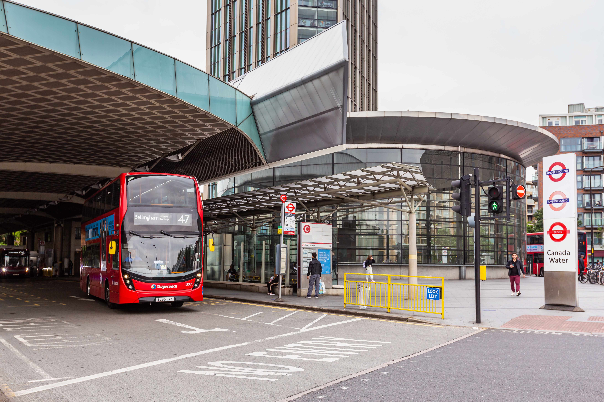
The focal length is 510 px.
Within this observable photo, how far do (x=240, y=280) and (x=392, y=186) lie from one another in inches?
374

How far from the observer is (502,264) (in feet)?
119

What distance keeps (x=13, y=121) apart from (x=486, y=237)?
2894 centimetres

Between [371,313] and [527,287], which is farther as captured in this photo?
[527,287]

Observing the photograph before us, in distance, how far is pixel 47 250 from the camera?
6122 centimetres

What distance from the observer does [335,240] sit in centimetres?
2086

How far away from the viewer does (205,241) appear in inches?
1110

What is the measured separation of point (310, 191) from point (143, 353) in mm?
11774

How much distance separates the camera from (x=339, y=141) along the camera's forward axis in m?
21.8

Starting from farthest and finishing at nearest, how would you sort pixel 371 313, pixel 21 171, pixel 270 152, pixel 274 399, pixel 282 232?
1. pixel 21 171
2. pixel 270 152
3. pixel 282 232
4. pixel 371 313
5. pixel 274 399

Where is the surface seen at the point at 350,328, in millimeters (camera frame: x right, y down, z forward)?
(1098, 2902, 11664)

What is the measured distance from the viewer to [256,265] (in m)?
23.9

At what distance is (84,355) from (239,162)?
20.5 m

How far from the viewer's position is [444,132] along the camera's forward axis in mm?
33312

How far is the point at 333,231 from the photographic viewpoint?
20641 mm

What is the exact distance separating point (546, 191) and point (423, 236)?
19.2 m

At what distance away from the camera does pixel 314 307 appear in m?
15.4

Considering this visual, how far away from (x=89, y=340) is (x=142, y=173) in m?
6.28

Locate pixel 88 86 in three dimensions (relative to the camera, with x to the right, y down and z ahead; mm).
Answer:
(-7360, -3945, 17625)

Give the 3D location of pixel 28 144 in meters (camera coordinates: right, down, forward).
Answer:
(-13.87, -2.86, 25.95)

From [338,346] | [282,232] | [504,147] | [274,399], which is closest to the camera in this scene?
[274,399]

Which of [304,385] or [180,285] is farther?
[180,285]

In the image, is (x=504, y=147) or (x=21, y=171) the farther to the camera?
(x=504, y=147)
